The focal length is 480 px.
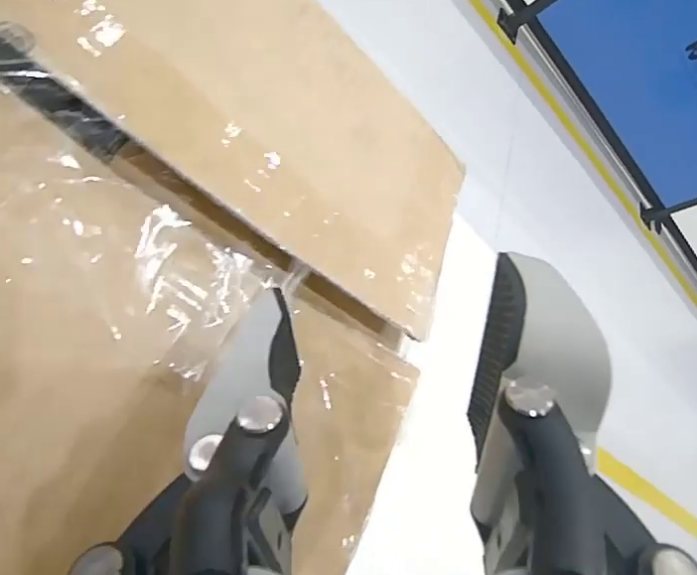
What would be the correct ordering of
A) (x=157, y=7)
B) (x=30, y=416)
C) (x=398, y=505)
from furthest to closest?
(x=398, y=505)
(x=157, y=7)
(x=30, y=416)

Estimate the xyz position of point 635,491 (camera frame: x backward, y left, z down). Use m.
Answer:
(-1.878, -1.165, 0.860)

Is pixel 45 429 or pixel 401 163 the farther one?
pixel 401 163

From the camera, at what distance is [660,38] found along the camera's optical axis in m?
2.027

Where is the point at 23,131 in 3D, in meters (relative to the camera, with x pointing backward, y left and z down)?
(-0.136, 0.088, -0.041)

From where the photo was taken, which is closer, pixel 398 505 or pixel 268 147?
pixel 268 147

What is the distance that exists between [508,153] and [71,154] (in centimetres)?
190.1

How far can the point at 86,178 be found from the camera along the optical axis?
0.144 m

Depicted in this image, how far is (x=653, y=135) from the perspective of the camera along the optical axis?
2.434m

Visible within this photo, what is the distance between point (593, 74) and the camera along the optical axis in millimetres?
2294

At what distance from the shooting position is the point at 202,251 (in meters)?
0.159

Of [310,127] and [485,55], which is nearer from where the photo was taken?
[310,127]

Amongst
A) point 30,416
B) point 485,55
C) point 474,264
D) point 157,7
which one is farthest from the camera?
point 485,55

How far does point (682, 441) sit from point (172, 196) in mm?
2846

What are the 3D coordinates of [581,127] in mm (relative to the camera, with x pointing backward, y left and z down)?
(-2425, -1216, -824)

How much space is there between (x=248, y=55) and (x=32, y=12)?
6.8 cm

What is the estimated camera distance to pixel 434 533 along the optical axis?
15.75 inches

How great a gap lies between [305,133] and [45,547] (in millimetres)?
148

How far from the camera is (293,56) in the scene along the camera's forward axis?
19.8 cm

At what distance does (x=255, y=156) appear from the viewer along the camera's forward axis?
6.82 inches

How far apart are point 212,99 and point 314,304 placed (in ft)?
0.260

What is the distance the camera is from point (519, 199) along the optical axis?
181.6 centimetres

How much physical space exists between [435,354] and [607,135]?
263.8cm
